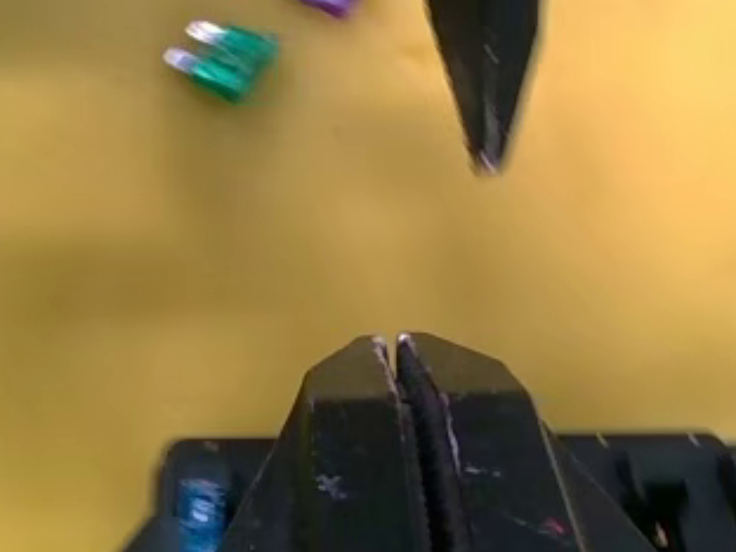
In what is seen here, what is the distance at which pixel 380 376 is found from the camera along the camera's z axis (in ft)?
0.267

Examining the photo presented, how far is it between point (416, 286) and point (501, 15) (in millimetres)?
58

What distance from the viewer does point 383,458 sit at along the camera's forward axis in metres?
0.070

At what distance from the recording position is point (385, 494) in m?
0.067

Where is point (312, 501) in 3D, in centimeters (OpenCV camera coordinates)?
(-0.4, 1.6, 6.5)

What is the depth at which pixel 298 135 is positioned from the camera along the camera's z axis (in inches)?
7.40

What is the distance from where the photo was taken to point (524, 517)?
0.065 meters

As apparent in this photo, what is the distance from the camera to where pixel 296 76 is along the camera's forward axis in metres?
0.195

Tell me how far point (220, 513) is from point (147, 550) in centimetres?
1.2

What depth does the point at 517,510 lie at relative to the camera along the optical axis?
66 mm

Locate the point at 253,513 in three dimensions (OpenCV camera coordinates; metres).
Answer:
(-0.008, 0.018, 0.068)

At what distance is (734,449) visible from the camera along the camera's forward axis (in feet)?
0.463

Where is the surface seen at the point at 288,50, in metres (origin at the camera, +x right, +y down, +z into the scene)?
(-0.017, -0.048, 0.199)

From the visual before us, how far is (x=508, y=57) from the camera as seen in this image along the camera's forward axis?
0.428 ft
